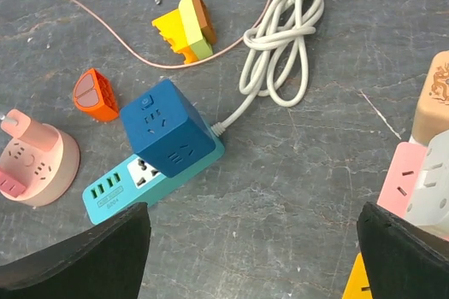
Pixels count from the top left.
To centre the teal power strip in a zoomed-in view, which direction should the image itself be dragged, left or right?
right

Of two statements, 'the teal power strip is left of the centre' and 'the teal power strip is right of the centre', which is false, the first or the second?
the second

